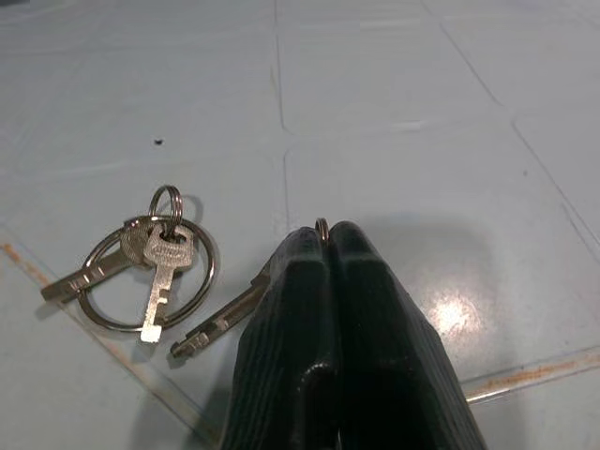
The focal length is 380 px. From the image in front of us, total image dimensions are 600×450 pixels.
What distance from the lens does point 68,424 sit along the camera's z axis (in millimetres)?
93

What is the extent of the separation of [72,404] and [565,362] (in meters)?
0.129

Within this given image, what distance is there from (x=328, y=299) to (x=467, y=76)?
17.8 cm

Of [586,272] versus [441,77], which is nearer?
[586,272]

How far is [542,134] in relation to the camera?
0.164 m

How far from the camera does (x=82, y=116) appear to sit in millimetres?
169

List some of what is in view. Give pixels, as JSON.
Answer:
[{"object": "small ring", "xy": [321, 225]}]

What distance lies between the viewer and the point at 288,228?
0.127 metres

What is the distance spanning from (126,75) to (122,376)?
15.3 cm

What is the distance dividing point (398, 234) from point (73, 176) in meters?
0.123

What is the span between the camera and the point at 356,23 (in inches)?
9.33

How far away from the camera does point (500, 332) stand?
0.104m

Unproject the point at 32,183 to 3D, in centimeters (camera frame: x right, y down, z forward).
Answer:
(-10.0, -1.3, 14.2)

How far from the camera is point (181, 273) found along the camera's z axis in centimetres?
12.1

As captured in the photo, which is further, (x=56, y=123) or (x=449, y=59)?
(x=449, y=59)

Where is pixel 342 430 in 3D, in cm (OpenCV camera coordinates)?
(0.8, 3.6, 6.3)

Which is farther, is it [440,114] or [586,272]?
[440,114]

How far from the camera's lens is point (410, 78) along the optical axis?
19.5 cm
